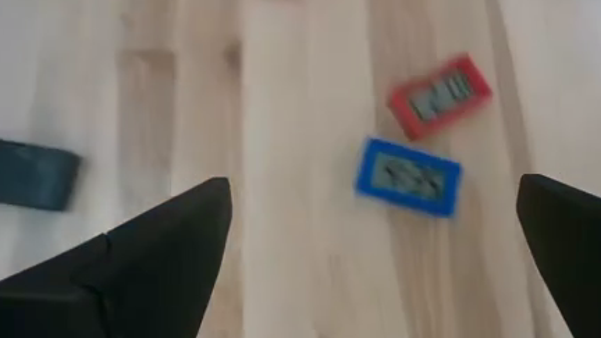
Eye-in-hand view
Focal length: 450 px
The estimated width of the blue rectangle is 0.04 m.
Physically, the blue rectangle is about 0.06 m in length.
